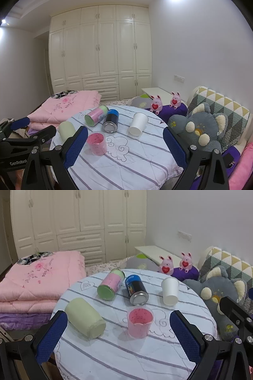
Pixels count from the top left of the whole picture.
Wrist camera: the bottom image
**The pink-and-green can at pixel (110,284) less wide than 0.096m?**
Yes.

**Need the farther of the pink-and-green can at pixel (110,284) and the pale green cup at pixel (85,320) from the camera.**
pink-and-green can

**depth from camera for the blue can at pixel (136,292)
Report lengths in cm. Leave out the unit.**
38.5

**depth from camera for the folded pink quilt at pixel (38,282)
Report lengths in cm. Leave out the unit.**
82.9

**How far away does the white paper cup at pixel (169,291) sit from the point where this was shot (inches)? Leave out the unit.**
15.3

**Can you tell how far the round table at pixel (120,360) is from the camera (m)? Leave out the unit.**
0.235

